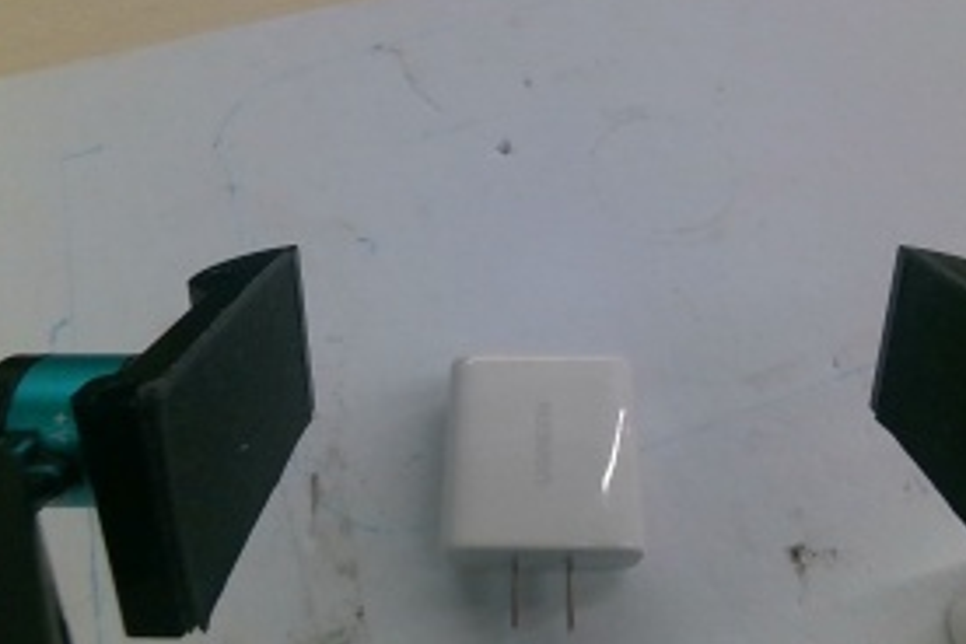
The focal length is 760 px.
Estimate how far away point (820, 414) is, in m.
0.215
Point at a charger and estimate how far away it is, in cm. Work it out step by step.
Location: (544, 502)
Edges: (446, 493), (638, 493)
Size in the image = 638 - 446 = 192 px
Physical size: about 4.4 cm
Distance = focal length * physical size / size in the image = 760 * 4.4 / 192 = 17.4 cm
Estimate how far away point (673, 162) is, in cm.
26.1
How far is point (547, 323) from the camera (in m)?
0.228
